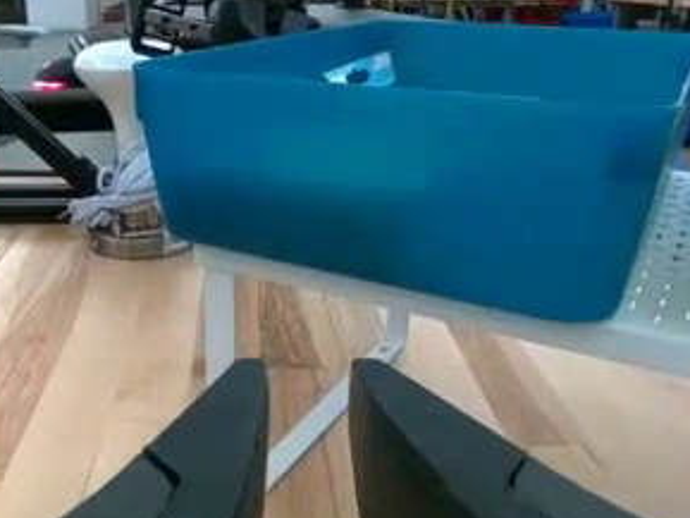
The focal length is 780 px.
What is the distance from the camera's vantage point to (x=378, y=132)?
248mm

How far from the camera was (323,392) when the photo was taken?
0.47 meters

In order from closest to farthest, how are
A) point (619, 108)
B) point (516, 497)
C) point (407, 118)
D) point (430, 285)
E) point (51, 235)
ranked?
1. point (516, 497)
2. point (619, 108)
3. point (407, 118)
4. point (430, 285)
5. point (51, 235)

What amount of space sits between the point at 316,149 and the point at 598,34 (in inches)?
9.77

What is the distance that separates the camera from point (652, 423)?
45.9cm

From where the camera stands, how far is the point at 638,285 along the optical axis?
28.7cm

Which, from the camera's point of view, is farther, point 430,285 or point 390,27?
point 390,27

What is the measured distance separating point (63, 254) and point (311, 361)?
0.28 meters

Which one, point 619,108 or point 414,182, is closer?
point 619,108

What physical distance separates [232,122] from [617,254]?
0.13 meters

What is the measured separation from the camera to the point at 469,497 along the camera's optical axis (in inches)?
2.69

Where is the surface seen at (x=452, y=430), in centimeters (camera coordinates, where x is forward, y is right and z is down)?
(8.2, 1.1, 1.8)

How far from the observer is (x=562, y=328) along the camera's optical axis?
258 mm

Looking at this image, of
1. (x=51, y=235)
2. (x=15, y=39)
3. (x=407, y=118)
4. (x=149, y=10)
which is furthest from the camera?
(x=15, y=39)

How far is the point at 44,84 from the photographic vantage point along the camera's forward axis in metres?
1.07

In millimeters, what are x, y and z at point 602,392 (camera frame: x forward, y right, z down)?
(490, 152, 80)

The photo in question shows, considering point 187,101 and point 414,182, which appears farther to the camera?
point 187,101

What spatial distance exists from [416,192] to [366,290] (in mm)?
47

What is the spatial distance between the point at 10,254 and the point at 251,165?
1.503 feet

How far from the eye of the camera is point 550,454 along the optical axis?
42.5cm

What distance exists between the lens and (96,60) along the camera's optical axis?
2.000 ft

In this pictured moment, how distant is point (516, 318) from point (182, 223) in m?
0.13

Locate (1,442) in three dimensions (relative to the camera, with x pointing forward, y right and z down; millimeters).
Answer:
(398, -186, 100)
